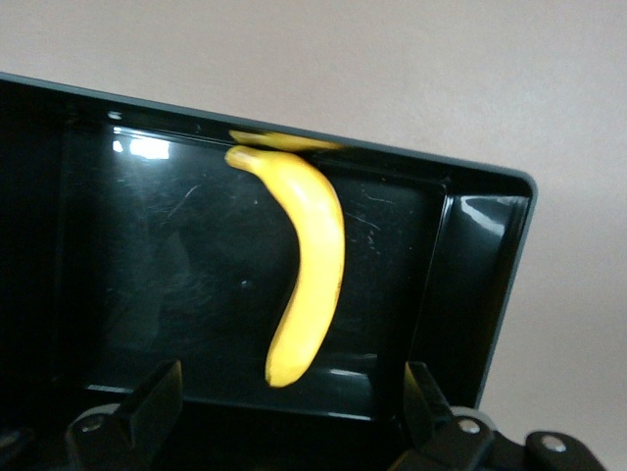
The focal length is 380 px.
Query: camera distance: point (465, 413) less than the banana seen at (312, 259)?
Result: Yes.
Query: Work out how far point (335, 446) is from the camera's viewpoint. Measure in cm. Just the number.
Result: 31.1
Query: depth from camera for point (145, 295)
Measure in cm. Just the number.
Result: 30.7
